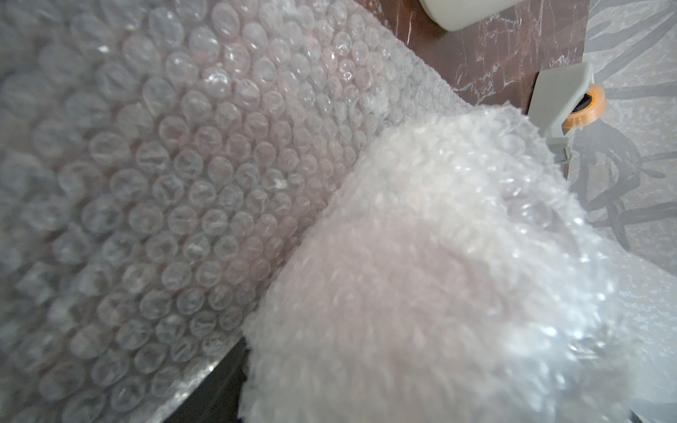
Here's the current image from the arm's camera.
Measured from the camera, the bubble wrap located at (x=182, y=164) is 84mm away.
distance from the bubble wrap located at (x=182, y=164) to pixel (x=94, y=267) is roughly 39mm
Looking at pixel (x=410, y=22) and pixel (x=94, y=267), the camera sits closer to pixel (x=94, y=267).
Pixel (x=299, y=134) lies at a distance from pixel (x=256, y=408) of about 94mm.
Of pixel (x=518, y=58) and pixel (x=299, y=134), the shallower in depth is pixel (x=299, y=134).
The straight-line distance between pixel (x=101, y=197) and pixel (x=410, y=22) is 180mm.
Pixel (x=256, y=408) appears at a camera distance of 61mm.
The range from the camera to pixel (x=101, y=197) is 73mm.
